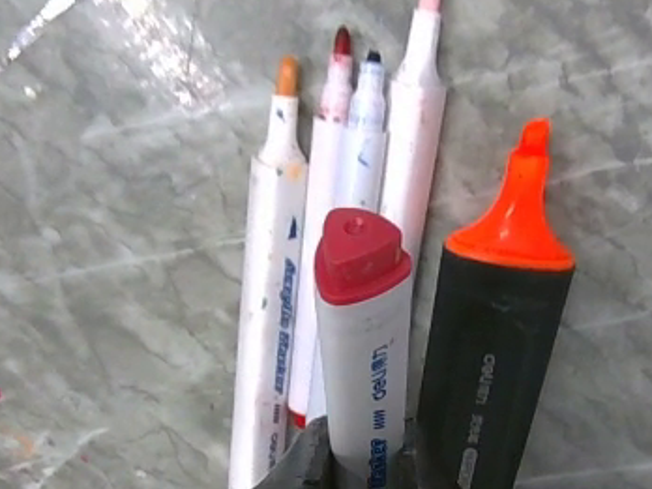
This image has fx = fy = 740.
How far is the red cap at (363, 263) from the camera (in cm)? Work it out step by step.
True size ≈ 1.2 cm
Opposite edges: (363, 210), (363, 300)
Size in pixels = 300 − 210 = 90 px
Distance = focal length × true size ÷ size in pixels = 740 × 1.2 ÷ 90 = 9.9 cm
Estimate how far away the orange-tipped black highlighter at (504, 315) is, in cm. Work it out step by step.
True size ≈ 2.6 cm
Opposite edges: (436, 297), (557, 329)
Size in pixels = √((557 − 436)² + (329 − 297)²) = 125 px
Distance = focal length × true size ÷ size in pixels = 740 × 2.6 ÷ 125 = 15.4 cm
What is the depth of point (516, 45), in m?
0.146
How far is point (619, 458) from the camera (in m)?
0.181
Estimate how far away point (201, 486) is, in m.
0.193
